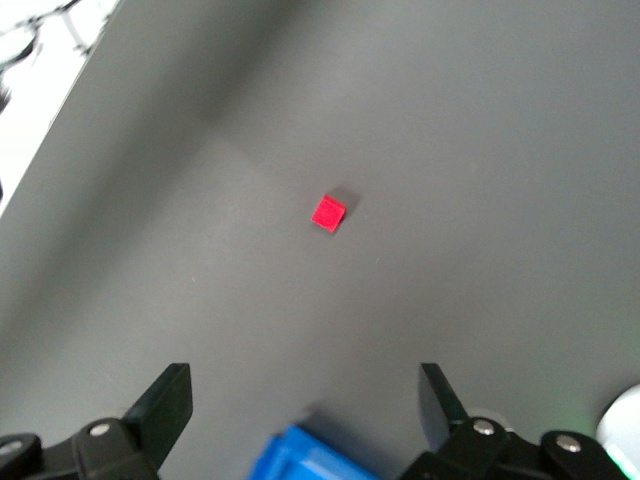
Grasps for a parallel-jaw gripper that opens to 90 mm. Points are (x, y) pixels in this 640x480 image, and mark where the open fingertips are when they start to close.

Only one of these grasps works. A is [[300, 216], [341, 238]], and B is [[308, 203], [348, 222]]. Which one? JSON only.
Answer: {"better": "B", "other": "slips"}

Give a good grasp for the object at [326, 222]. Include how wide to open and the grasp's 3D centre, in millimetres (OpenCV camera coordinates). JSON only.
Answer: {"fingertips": [[311, 203], [346, 225]], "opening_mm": 60, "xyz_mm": [10, -40, 567]}

